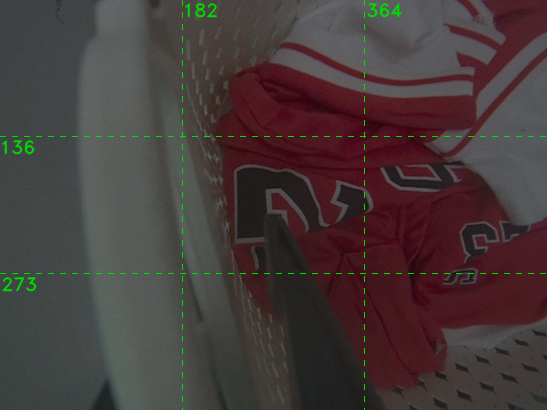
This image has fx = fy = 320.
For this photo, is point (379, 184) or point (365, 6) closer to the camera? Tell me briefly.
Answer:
Closer: point (365, 6)
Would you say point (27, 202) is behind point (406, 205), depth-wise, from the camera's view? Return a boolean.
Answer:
true
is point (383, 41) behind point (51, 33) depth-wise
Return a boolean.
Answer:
false
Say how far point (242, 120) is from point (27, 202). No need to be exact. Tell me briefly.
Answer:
About 35 centimetres.
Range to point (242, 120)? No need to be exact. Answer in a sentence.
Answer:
It's roughly 18 centimetres from the lens.
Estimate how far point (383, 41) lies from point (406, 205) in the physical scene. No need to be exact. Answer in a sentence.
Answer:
It's about 10 centimetres.
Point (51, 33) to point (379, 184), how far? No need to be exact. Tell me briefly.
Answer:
Around 44 centimetres.
